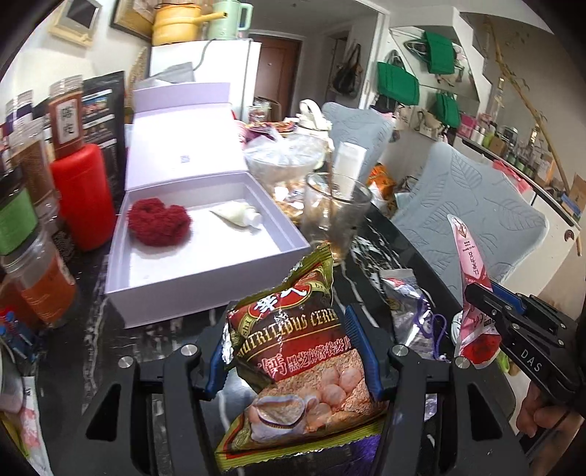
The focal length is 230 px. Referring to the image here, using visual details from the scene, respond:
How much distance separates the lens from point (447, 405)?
49 mm

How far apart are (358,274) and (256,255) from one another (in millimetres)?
147

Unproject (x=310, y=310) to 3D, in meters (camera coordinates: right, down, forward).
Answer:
(0.007, 0.023, 0.082)

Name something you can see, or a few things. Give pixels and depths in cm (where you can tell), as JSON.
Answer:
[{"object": "red bottle", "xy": [84, 198]}, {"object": "open lilac box", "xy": [157, 293], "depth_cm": 18.4}, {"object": "small white tube", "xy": [240, 214], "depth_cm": 33.6}, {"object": "pink sachet", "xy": [470, 256], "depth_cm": 16.1}, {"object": "silver wrapper", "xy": [406, 308], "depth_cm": 23.6}, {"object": "glass jar", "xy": [335, 209]}]

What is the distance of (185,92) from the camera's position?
367 millimetres

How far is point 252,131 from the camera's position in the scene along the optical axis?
1.651 feet

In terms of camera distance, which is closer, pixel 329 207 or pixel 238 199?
pixel 329 207

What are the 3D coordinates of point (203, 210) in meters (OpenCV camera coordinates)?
(-0.154, -0.065, 0.369)

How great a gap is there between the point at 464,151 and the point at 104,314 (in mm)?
1950

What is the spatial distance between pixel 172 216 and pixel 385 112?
2002 millimetres

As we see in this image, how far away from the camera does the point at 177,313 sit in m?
0.213

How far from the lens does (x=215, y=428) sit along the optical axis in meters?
0.137

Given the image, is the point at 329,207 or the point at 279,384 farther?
the point at 329,207

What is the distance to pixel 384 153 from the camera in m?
2.004

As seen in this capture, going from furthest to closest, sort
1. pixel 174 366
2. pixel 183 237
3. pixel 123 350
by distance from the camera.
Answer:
1. pixel 183 237
2. pixel 123 350
3. pixel 174 366

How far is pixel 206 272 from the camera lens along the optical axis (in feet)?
0.657

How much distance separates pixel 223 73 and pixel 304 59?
118.58 inches

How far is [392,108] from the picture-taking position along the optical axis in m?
1.581
